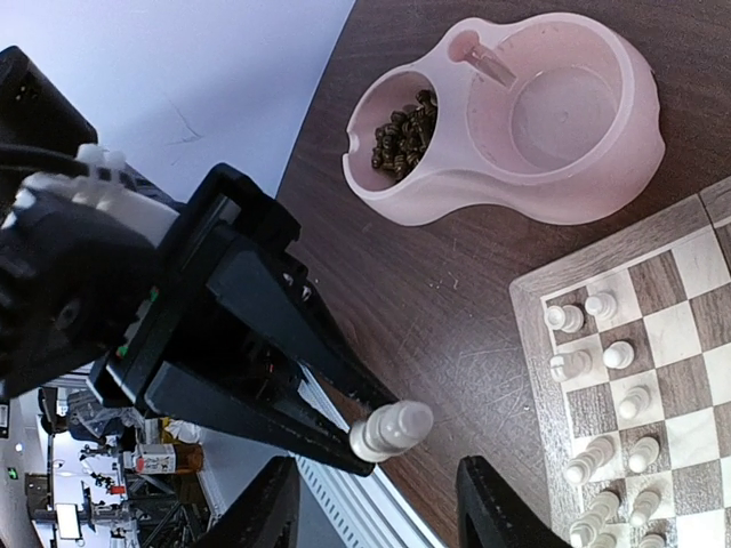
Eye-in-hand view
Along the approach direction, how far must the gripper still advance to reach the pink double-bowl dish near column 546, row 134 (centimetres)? roughly 21.9 centimetres
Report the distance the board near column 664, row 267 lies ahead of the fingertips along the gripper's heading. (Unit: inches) roughly 4.0 inches
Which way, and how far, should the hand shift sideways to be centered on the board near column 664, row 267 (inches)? right 6.5 inches
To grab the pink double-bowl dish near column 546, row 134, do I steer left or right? right
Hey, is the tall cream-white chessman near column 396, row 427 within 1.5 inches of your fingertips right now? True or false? true
